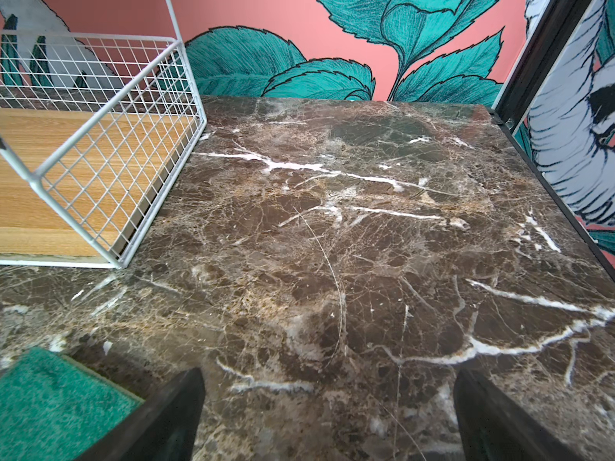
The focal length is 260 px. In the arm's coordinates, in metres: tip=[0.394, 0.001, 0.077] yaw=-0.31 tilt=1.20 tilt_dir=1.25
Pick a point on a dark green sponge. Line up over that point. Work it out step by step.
Dark green sponge: pixel (52, 407)
Going straight down, the gripper lands at: (320, 420)
Offset right in the picture ~ -0.130 m
Offset up in the picture ~ 0.003 m
Picture right, in the arm's axes = (cos(yaw), sin(yaw)) = (cos(-0.31), sin(-0.31)) = (0.952, -0.305)
Picture up, in the arm's axes = (-sin(yaw), cos(yaw)) = (0.305, 0.952)
Move = offset right * picture right + offset up * picture up = -0.130 * (0.952, -0.305) + 0.003 * (0.305, 0.952) = (-0.123, 0.043) m
New position = tip + move = (0.394, 0.001) + (-0.123, 0.043) = (0.271, 0.044) m
Distance to move = sqrt((-0.123)**2 + 0.043**2) = 0.130 m
Lined up before moving (within 0.02 m)? 0.130 >= 0.02, so no
